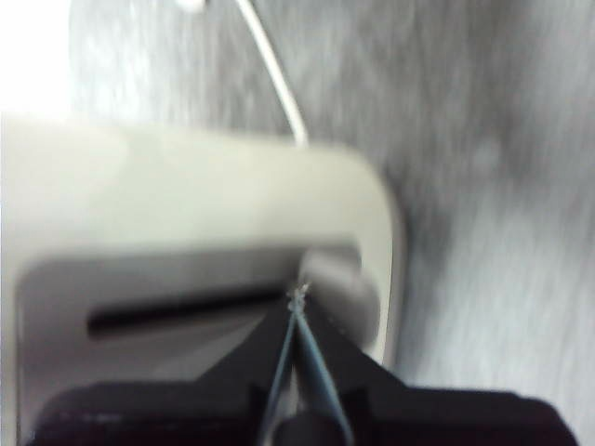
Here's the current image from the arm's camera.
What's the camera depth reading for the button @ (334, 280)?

approximately 148 millimetres

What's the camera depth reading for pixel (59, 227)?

approximately 100 millimetres

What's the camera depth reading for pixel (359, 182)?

approximately 171 millimetres

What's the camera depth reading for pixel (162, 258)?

approximately 113 millimetres

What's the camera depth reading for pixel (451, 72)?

approximately 172 millimetres

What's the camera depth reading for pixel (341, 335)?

approximately 102 millimetres

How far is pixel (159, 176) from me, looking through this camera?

approximately 122 millimetres

